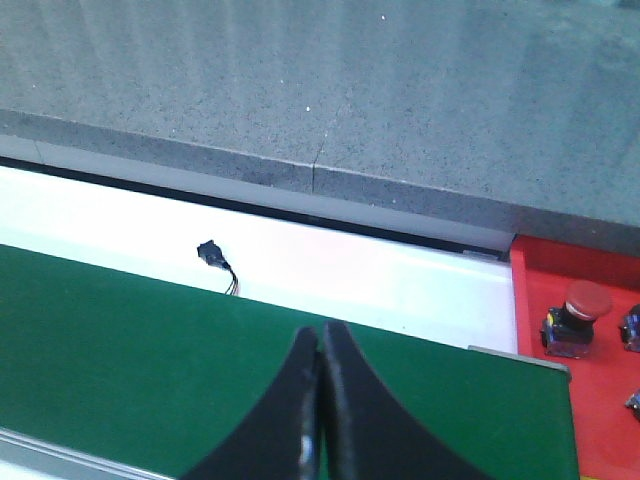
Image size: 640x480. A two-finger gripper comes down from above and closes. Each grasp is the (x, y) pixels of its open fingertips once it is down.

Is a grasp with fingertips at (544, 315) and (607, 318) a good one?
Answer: Yes

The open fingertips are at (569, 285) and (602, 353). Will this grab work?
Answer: Yes

